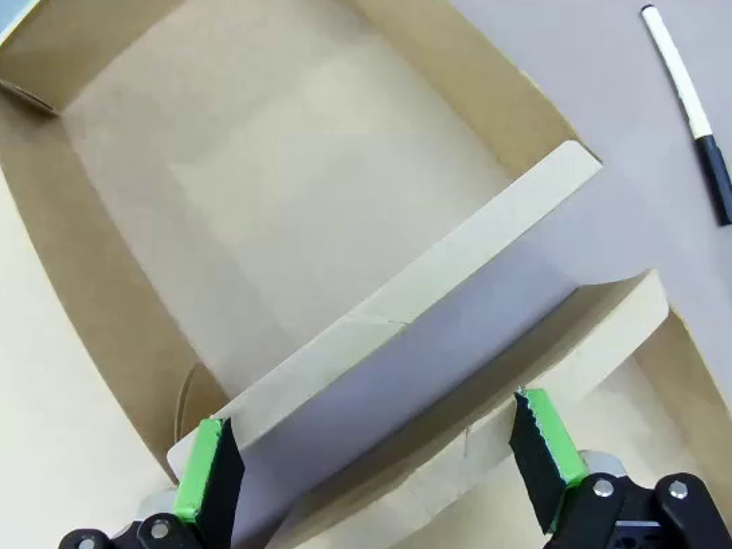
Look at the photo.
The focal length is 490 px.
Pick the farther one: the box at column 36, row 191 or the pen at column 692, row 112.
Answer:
The pen
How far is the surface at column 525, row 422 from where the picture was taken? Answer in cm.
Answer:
12.9 cm
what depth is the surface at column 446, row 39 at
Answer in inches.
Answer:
7.6 in
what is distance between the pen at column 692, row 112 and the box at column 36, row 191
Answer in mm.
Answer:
359 mm
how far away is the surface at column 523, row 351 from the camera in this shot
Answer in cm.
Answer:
19.7 cm
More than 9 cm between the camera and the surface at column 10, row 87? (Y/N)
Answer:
Y
